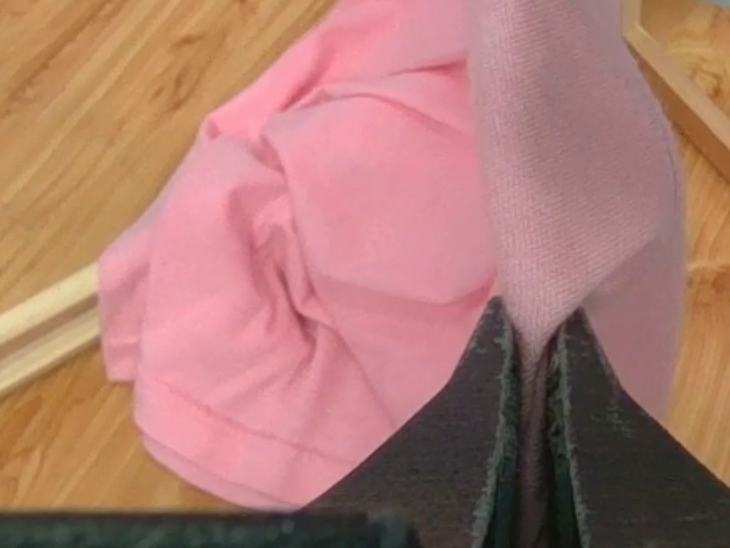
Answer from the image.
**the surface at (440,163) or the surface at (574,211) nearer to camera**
The surface at (574,211)

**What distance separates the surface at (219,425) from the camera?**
Roughly 0.479 m

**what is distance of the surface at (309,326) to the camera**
Roughly 0.490 m

